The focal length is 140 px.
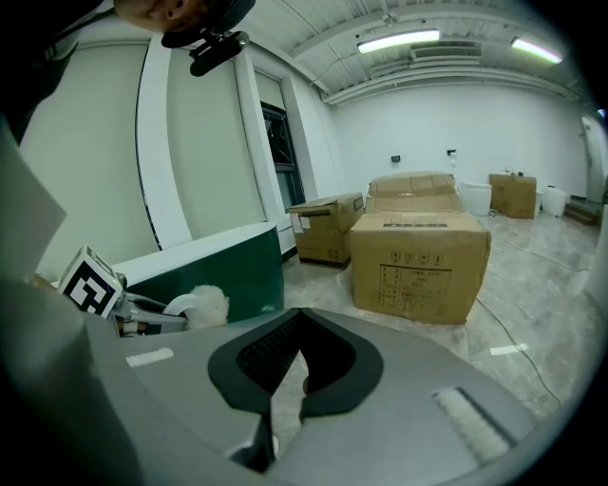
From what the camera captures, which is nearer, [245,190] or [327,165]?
[245,190]

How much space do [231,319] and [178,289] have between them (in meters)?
0.22

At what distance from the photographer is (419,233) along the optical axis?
40.2 cm

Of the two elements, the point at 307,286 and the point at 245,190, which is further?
the point at 245,190

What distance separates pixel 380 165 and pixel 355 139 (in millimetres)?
686

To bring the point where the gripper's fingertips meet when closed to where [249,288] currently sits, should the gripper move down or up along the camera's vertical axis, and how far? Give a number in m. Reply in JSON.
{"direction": "down", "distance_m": 0.128}

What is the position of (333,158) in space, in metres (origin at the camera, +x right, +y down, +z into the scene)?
(0.518, -1.369, 2.196)

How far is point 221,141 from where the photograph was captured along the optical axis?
98.7 centimetres

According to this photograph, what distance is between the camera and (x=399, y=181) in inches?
28.19

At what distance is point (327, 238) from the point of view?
103.9 centimetres

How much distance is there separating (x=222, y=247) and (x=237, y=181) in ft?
3.21

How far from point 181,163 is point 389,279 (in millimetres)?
1444

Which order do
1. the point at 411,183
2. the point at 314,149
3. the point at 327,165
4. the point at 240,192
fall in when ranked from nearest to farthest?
the point at 411,183, the point at 240,192, the point at 314,149, the point at 327,165

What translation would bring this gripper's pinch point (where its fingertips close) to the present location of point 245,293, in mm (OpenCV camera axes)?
(-200, 144, 368)

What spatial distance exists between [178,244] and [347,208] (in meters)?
1.16

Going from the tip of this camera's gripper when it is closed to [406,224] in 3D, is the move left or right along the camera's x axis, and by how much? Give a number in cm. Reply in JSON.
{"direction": "right", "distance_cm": 40.1}

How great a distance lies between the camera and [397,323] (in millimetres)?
529

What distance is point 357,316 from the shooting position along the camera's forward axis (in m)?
0.64

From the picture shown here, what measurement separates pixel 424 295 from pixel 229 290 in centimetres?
71.8

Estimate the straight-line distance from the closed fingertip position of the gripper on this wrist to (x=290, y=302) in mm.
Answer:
827

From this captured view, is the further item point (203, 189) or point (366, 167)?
point (366, 167)

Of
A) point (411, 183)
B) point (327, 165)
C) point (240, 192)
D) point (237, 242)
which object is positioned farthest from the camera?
point (327, 165)

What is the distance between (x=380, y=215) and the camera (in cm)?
65.4

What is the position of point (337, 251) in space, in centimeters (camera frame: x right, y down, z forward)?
(25.4, 8.9, 103.0)

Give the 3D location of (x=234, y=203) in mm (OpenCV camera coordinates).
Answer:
(-596, -306, 1144)

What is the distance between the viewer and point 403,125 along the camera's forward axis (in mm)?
1753

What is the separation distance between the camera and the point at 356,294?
66.1cm
